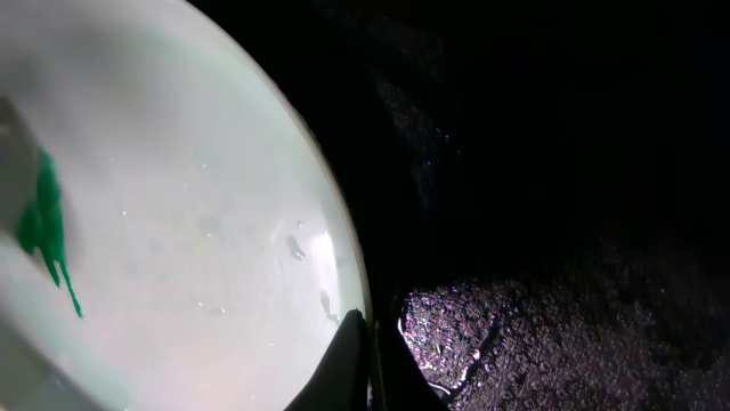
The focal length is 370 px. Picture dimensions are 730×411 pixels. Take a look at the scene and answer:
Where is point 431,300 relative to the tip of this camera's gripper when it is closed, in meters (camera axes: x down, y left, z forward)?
(-0.007, -0.020, 0.011)

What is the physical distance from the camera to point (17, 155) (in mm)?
134

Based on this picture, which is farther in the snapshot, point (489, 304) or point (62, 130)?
point (62, 130)

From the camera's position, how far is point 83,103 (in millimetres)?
122

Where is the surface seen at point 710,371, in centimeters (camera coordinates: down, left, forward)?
(4.0, -8.4, 8.9)

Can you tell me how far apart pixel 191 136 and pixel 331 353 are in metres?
0.08

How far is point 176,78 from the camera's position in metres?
0.11

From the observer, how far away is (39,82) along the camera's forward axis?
0.409 feet

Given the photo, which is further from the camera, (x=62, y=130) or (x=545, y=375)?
(x=62, y=130)

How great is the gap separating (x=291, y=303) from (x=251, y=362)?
0.03 meters

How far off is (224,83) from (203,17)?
0.02m

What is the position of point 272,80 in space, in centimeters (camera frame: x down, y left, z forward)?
(-3.5, 2.5, 10.4)

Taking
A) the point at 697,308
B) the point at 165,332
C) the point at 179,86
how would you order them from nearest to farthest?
the point at 697,308, the point at 179,86, the point at 165,332

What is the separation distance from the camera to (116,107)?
11.9 cm

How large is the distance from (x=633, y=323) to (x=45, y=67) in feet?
0.63

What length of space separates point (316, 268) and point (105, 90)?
0.09 metres

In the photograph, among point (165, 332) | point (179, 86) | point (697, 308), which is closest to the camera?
point (697, 308)

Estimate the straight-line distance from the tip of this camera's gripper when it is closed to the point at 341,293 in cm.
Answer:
1.8

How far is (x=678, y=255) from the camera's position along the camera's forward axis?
0.09m

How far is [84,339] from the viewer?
0.15 meters

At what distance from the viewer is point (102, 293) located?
140 mm

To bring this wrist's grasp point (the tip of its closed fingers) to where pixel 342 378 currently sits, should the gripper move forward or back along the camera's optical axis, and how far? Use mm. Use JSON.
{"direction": "back", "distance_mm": 34}

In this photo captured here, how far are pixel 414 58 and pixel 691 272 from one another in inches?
3.22

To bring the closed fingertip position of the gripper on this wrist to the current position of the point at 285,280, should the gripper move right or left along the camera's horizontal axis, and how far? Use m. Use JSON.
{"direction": "left", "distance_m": 0.024}

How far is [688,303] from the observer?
8.6cm

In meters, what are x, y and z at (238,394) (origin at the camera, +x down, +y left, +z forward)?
(0.068, 0.044, 0.131)
